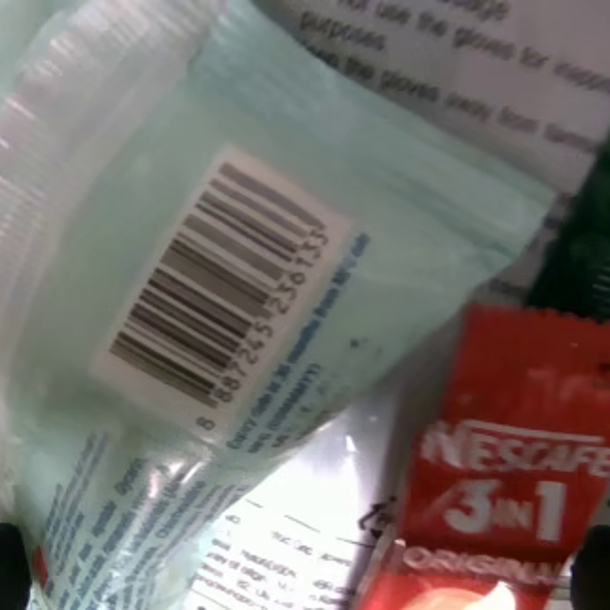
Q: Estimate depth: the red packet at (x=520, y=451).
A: 86 mm
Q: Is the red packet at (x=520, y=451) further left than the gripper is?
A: no
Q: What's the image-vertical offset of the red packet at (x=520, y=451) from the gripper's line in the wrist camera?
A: up 20 mm
